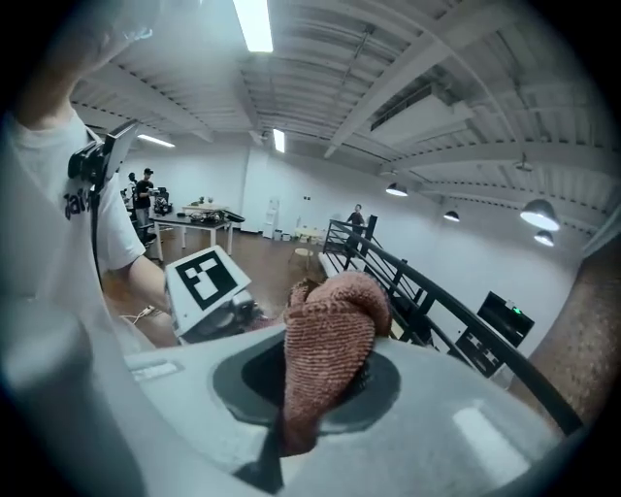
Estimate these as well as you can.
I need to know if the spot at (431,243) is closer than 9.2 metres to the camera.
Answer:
yes
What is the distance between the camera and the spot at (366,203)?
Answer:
4.49 metres
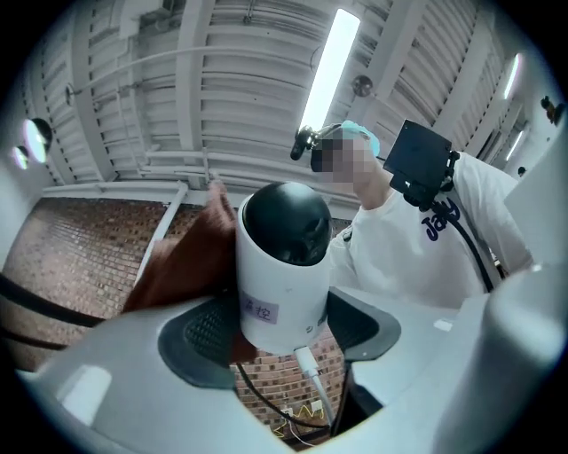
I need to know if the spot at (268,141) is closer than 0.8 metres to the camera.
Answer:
no
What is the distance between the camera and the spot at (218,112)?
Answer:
1.18 metres
